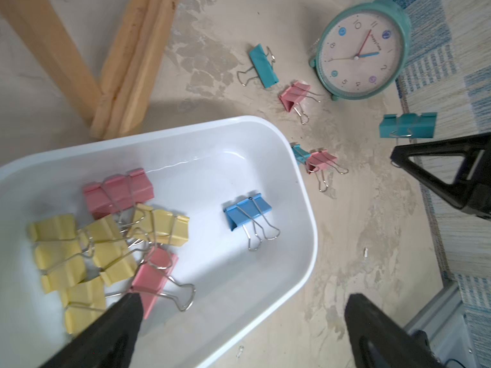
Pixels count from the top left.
The horizontal direction the white storage box at (x=208, y=163) must move in the image to reach the wooden easel is left.
toward the blue clip at (x=261, y=65), the camera-relative depth direction for the pink clip at (x=113, y=195): farther
To place the wooden easel at the blue clip at (x=261, y=65), the robot would have to move it horizontally to the right in the image.
In distance from the camera, the wooden easel compared with the white storage box at (x=208, y=163) is closer.
Horizontally in the image, the pink clip at (x=113, y=195) is, relative to the blue clip at (x=261, y=65), to the left.
The vertical direction in the picture that takes the pink clip at (x=113, y=195) to the wooden easel is up.
In this shot, the vertical image direction of the blue clip at (x=261, y=65) with respect to the pink clip at (x=113, y=195) is up.
